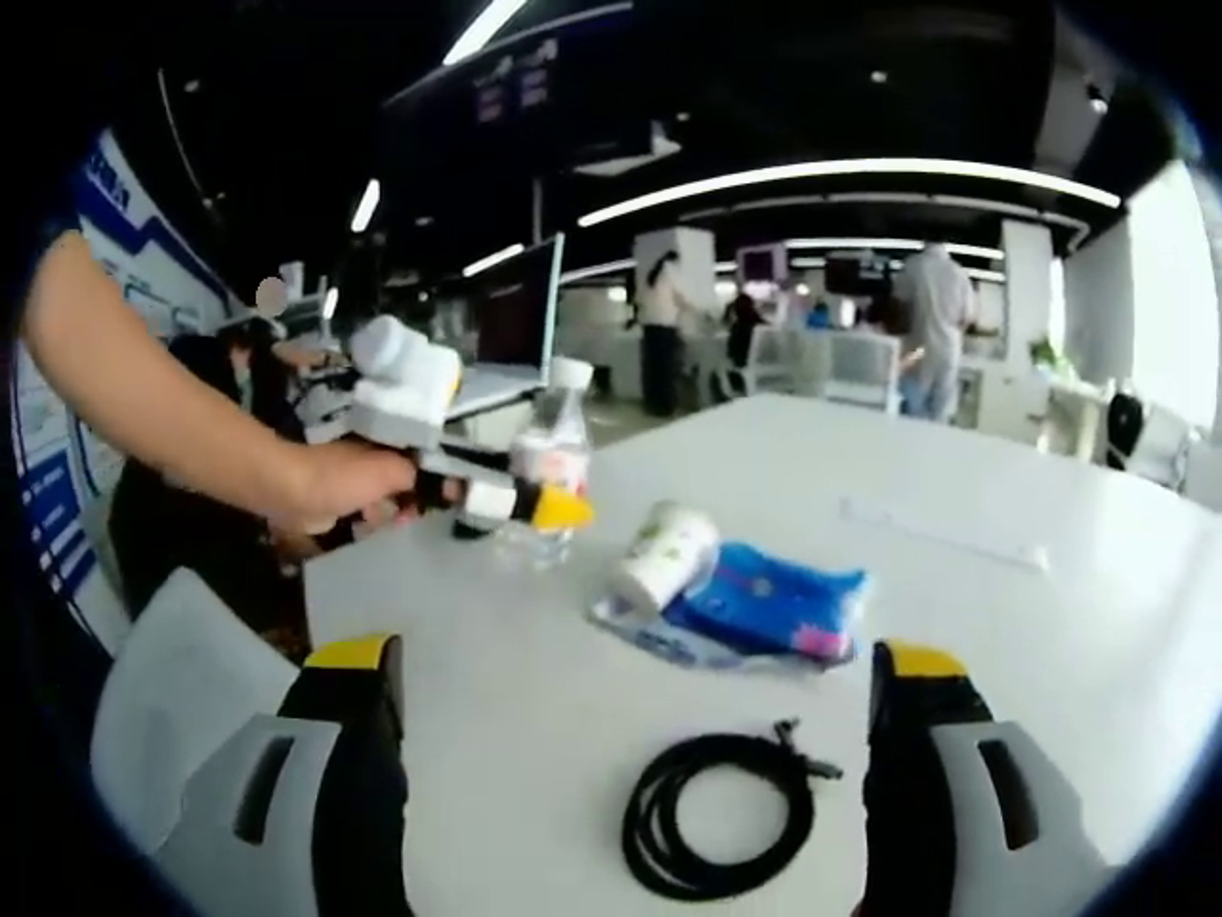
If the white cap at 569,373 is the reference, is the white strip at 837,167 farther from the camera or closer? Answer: farther
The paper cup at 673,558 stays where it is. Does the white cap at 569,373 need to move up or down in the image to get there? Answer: down
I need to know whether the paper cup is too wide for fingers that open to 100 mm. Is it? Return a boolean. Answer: false
